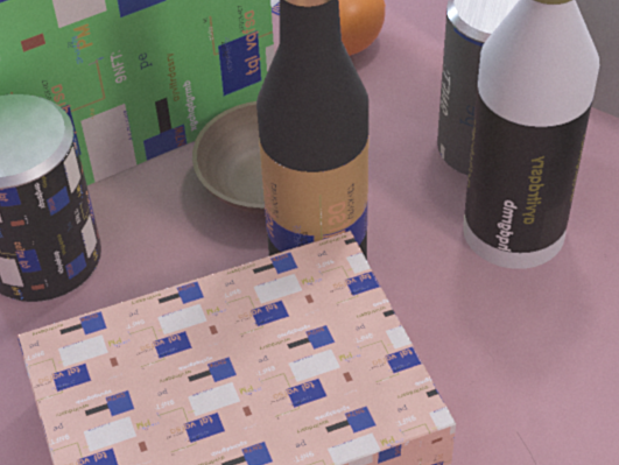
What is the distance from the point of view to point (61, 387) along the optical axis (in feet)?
2.037

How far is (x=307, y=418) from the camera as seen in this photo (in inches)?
23.80

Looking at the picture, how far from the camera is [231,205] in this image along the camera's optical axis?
756mm

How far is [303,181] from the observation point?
649 mm

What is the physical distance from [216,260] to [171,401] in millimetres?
157

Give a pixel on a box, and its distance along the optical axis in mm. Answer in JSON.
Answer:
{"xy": [243, 394], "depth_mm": 615}

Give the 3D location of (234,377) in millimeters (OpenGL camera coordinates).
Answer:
(-38, -74, -622)

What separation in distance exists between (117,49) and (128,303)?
17.1 cm

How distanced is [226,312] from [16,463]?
0.144 meters

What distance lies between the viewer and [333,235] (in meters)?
0.685

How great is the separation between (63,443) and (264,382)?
0.342 ft

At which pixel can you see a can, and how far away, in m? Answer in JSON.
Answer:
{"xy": [23, 196], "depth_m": 0.663}

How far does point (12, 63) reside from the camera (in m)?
0.702

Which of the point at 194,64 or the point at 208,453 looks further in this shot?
the point at 194,64

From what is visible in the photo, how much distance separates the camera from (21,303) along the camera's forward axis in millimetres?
737

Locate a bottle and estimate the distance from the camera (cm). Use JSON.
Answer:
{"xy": [312, 114], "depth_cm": 61.8}

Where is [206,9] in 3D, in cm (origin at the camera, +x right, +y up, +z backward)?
(-6.4, 13.8, -75.1)

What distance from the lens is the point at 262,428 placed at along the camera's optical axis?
0.602 meters
